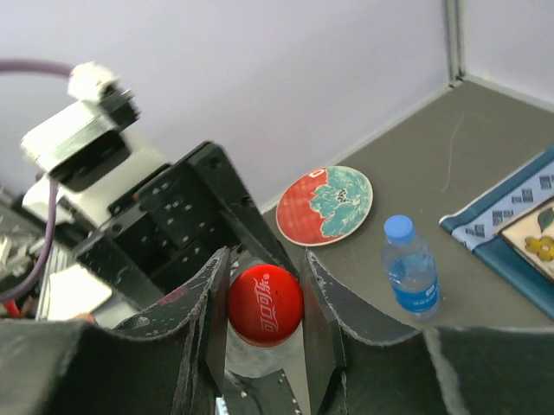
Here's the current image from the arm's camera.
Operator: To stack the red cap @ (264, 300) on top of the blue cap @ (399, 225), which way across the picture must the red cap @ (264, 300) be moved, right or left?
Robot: right
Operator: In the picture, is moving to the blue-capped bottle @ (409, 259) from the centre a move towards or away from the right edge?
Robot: towards
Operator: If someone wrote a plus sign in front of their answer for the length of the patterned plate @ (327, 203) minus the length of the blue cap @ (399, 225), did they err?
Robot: no
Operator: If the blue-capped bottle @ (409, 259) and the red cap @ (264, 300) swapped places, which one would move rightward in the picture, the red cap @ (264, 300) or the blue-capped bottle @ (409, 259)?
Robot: the red cap
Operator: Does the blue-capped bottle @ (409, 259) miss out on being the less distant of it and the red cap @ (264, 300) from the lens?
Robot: yes
